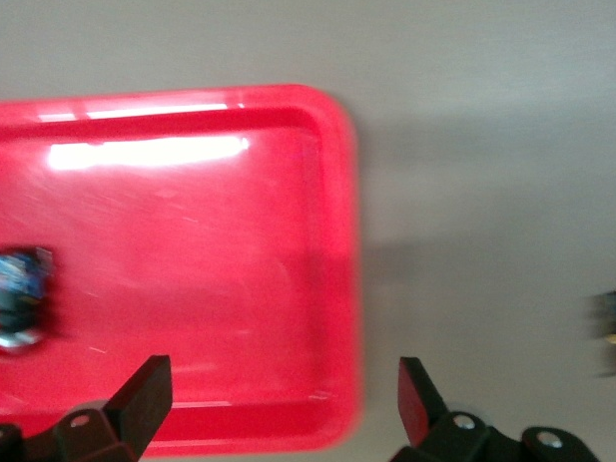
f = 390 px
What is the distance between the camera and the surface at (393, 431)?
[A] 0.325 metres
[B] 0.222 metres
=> A
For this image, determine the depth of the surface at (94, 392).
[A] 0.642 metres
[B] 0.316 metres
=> B
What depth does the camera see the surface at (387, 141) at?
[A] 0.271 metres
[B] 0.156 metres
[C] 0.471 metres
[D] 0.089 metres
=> A
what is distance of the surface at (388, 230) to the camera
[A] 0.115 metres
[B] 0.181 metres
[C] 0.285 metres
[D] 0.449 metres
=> C
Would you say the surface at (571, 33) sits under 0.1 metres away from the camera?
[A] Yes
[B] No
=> B
